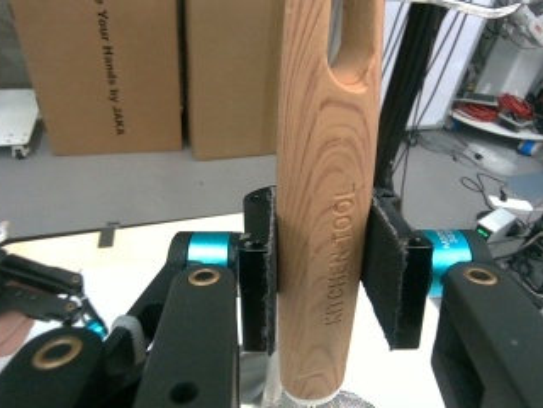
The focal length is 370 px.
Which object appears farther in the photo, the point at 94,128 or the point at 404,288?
the point at 94,128

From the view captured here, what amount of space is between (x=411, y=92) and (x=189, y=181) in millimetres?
1051

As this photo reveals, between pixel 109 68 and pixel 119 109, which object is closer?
pixel 109 68

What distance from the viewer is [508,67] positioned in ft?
8.475

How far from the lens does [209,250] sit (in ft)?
0.273

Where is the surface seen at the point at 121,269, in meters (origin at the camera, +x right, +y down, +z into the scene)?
(-0.209, 0.091, 0.517)

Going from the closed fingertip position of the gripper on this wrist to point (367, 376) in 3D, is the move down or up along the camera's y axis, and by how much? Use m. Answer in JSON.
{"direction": "down", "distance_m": 0.195}

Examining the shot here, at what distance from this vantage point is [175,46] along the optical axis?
1.642 metres

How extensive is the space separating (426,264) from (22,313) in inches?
11.18

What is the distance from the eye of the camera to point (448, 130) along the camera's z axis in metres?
2.665

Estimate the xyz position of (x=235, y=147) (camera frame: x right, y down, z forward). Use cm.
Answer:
(-19.2, -30.0, 195.0)

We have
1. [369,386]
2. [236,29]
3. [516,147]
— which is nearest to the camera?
[369,386]

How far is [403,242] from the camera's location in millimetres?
76

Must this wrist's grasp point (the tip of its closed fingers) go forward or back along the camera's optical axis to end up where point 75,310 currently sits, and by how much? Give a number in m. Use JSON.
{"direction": "forward", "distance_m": 0.159}

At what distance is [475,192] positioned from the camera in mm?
2034

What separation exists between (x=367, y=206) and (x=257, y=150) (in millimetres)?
1946

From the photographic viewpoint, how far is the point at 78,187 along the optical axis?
64.39 inches

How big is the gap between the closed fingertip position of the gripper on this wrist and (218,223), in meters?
0.538

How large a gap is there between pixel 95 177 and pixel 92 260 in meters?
1.298

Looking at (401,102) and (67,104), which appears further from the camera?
(67,104)

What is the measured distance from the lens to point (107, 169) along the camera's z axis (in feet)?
5.807

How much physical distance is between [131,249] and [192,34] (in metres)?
1.264

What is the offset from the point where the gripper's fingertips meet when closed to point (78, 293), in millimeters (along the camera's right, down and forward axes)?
(-156, 61, 167)

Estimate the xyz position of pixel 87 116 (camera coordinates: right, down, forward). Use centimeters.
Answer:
(-84.8, -40.3, 171.0)

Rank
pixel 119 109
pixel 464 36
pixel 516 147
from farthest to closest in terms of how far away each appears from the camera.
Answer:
pixel 516 147 → pixel 464 36 → pixel 119 109

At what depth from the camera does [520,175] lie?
225.5 centimetres

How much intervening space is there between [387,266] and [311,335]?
0.114ft
